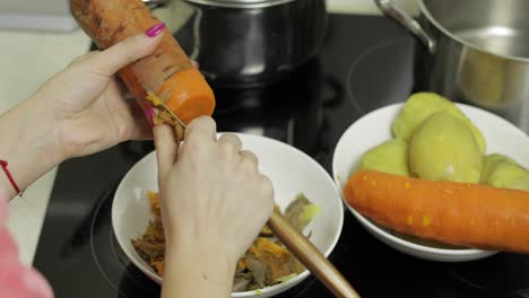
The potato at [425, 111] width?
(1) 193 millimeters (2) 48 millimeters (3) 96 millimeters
(2) 48 millimeters
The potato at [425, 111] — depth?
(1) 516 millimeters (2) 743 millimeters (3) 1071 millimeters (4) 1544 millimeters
(3) 1071 millimeters
